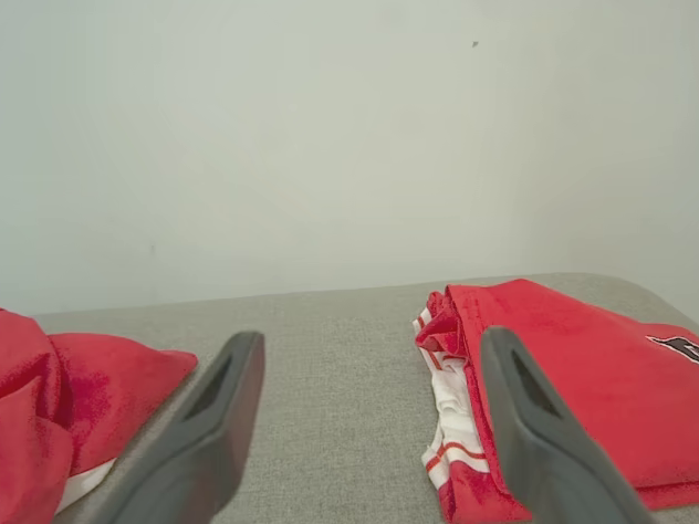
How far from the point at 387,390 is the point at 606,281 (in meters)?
0.314

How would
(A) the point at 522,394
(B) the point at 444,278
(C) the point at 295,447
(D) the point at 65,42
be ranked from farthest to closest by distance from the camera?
(B) the point at 444,278
(D) the point at 65,42
(C) the point at 295,447
(A) the point at 522,394

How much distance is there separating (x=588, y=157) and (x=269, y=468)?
1.782 ft

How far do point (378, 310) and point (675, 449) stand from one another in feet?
0.815

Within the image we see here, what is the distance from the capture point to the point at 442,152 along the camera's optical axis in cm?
63.2

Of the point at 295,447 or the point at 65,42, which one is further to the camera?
the point at 65,42

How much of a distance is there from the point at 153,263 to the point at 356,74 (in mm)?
320

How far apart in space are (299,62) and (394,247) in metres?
0.228

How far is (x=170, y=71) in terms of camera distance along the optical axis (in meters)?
0.594

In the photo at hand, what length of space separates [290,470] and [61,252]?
49.9 centimetres

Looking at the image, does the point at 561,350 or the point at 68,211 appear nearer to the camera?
the point at 561,350

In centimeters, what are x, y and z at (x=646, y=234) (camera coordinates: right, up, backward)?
(38.4, 3.7, -67.8)

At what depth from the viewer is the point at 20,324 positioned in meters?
0.319

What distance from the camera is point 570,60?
60.4 cm

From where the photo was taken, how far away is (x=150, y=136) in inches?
24.22

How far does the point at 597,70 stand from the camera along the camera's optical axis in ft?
1.994

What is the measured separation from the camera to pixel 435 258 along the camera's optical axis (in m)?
0.677

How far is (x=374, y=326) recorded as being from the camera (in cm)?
41.7

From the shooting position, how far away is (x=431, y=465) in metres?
0.251

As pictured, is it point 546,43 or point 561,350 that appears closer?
point 561,350

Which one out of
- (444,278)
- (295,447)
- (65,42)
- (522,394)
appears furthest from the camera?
(444,278)

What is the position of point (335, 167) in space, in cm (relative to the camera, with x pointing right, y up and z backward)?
(-1.5, 10.6, -63.4)

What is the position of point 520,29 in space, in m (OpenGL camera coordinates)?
(0.182, 0.247, -0.592)
